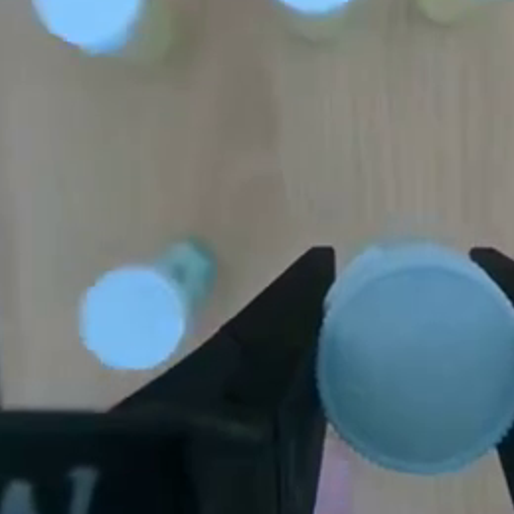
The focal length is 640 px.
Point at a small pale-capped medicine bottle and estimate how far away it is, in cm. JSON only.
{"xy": [420, 356], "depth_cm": 7.7}
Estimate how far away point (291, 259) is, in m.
0.221
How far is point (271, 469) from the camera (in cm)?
5.4
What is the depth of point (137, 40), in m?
0.179
